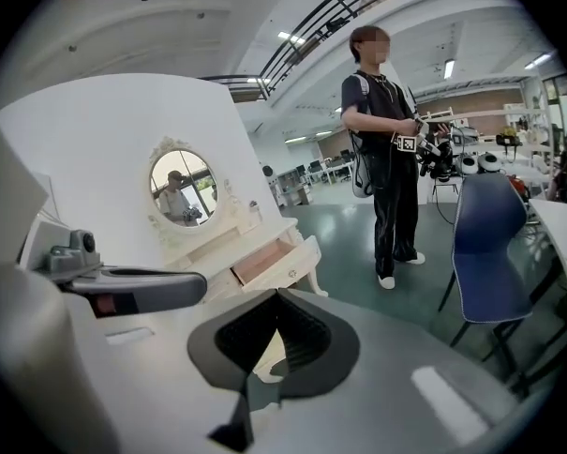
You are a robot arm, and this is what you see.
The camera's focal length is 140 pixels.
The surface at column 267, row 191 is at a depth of one hundred twenty centimetres.
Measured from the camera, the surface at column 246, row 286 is fifty centimetres away.
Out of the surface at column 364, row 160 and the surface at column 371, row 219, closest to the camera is the surface at column 364, row 160.
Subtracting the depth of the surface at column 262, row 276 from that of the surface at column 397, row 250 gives forty-nine centimetres.
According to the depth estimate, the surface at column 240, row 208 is one hundred five centimetres from the camera.
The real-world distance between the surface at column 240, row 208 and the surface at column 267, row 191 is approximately twenty-nine centimetres.
